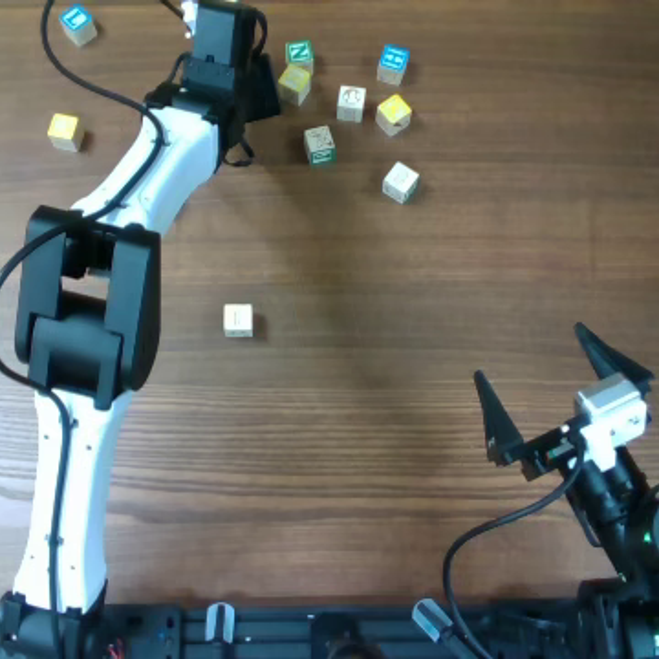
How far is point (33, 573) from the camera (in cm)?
67.4
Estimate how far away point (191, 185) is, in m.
0.72
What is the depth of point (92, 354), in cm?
60.4
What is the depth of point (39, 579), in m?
0.67
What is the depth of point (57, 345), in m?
0.61
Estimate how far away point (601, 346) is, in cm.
70.6
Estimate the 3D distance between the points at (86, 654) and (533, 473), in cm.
40.3
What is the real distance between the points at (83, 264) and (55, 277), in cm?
4.0
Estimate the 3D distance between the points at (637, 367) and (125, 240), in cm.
42.4
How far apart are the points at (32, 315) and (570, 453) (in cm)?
43.0
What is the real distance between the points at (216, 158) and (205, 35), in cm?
11.9
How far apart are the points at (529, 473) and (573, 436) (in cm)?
5.4
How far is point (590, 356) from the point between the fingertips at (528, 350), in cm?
5.6
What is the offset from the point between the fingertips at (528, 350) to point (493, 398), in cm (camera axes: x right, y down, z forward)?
-3.7, 3.9, -2.7
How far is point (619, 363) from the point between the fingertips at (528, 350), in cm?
7.6
